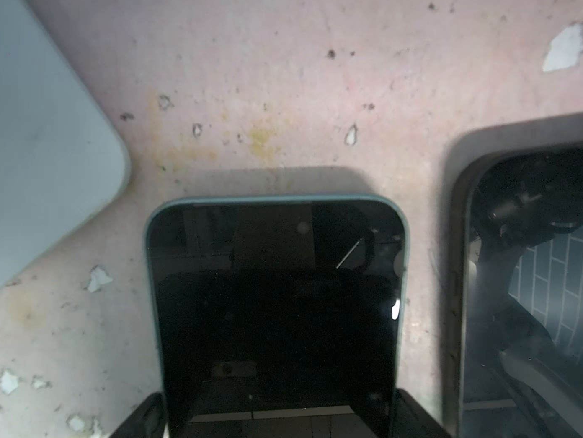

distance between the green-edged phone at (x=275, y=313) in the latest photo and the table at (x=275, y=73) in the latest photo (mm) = 62
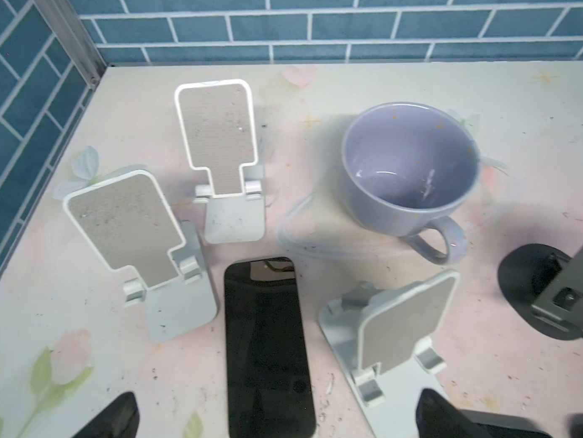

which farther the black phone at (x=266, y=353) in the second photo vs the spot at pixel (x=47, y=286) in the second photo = spot at pixel (x=47, y=286) in the second photo
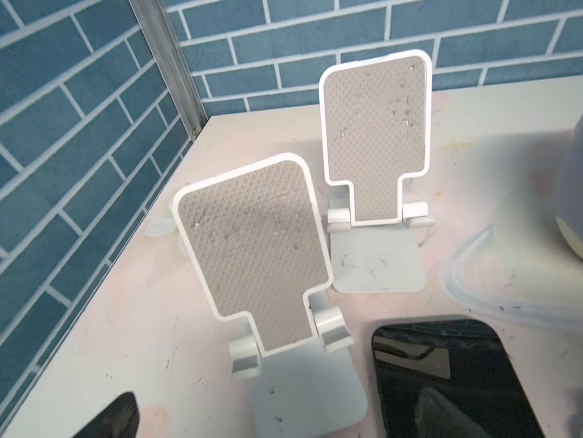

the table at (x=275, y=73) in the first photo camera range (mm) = 79
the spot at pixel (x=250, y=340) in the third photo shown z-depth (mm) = 154
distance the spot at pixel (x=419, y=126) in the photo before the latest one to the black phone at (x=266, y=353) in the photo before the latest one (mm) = 252
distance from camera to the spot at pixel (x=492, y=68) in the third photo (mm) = 401
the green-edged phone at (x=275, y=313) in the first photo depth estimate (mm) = 79
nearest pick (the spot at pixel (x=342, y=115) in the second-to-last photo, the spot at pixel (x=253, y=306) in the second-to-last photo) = spot at pixel (x=253, y=306) in the second-to-last photo
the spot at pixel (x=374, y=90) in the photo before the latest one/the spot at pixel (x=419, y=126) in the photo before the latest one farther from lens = spot at pixel (x=374, y=90) in the photo before the latest one
